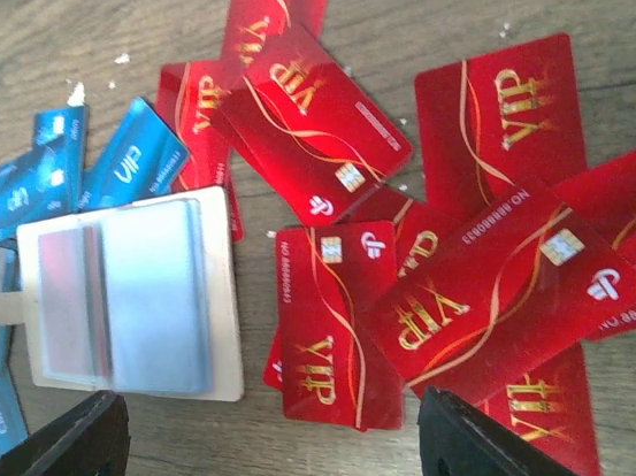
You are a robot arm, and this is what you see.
Input: how far and which way, in camera directions (left/right, up/down, forward/back), is the red VIP card located at (499, 113) from the red credit card located at (318, 138)? I need it in meters.
Output: Right 0.064 m / up 0.001 m / back 0.032 m.
Input: So the gripper opens to 0.1 m. Is the red credit card located at (318, 138) too wide for it?
Output: No.
